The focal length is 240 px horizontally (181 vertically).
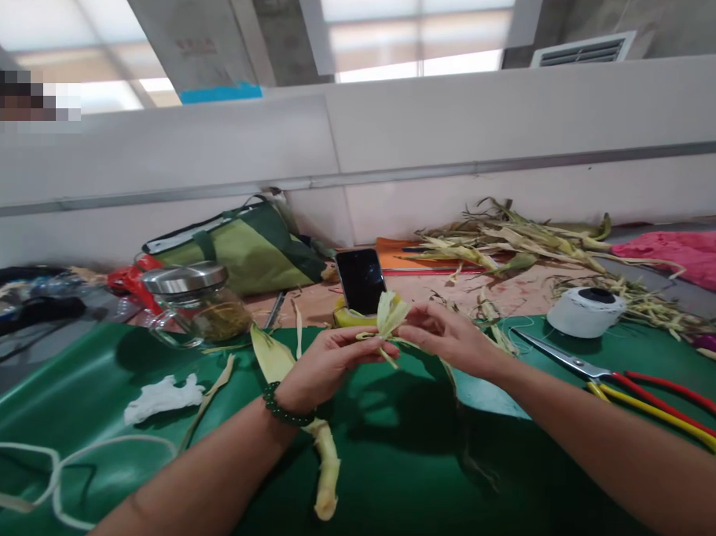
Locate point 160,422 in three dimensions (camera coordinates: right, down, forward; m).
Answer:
(-0.255, 0.265, 0.329)

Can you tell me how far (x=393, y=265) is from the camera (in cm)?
63.0

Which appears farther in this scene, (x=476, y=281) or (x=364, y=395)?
(x=476, y=281)

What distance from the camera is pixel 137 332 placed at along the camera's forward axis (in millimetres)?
453

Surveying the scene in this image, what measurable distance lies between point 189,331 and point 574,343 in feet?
2.008

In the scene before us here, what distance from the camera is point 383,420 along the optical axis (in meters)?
0.285

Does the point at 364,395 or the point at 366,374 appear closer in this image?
the point at 364,395

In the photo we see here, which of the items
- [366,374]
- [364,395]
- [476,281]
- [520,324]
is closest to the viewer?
[364,395]

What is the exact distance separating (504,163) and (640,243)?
40.6 cm

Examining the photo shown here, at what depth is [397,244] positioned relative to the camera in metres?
0.725

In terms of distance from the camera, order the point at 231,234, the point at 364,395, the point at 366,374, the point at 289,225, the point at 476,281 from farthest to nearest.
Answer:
the point at 289,225 > the point at 476,281 > the point at 231,234 > the point at 366,374 > the point at 364,395

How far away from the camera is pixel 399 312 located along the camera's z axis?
26.1cm

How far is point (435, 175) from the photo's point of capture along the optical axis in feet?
1.950

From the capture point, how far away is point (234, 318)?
456 mm

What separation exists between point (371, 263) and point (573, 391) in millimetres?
314

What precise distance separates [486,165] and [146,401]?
84.6 cm

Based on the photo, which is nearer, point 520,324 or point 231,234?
point 520,324

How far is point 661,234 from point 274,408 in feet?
2.827

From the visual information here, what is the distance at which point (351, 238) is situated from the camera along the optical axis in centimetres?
74.8

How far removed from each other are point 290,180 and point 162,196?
332mm

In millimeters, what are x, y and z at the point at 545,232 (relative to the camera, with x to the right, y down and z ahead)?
(477, -121, 597)

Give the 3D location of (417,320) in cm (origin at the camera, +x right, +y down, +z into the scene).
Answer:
(7.3, 8.5, 29.6)

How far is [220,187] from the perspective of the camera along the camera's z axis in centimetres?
61.1
